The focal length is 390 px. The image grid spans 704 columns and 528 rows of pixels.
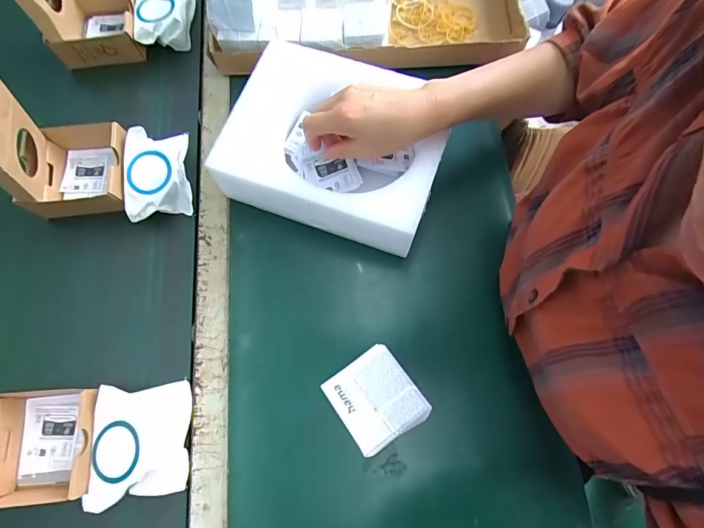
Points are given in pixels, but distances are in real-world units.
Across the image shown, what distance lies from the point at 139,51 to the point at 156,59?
25mm

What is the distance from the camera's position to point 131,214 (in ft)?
1.472

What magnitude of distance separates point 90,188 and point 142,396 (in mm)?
272

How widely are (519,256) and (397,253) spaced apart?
0.417 ft

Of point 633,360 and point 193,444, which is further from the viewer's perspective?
point 193,444

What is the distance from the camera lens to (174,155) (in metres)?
0.467

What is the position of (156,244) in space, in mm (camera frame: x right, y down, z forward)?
(-254, -26, 498)

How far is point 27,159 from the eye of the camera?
439 millimetres

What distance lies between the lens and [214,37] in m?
0.483

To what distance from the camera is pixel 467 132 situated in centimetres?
48.3

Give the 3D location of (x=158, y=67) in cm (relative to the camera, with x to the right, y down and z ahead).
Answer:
(-28.3, -28.8, 55.6)

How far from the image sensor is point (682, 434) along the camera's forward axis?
204 millimetres

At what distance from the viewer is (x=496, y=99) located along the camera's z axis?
384 millimetres

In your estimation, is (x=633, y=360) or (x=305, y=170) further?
(x=305, y=170)

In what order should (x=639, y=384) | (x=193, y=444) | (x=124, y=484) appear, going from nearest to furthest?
(x=639, y=384)
(x=124, y=484)
(x=193, y=444)

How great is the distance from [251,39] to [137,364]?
1.503ft

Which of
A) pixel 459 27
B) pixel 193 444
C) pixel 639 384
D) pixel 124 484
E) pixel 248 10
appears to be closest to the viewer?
pixel 639 384

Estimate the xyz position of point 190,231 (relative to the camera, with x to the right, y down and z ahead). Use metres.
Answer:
(-0.207, -0.042, 0.490)

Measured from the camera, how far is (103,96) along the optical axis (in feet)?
1.821

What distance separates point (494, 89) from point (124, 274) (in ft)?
1.643

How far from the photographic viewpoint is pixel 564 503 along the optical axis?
15.46 inches

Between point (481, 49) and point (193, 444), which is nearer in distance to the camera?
point (193, 444)

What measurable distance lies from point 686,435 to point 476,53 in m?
0.459
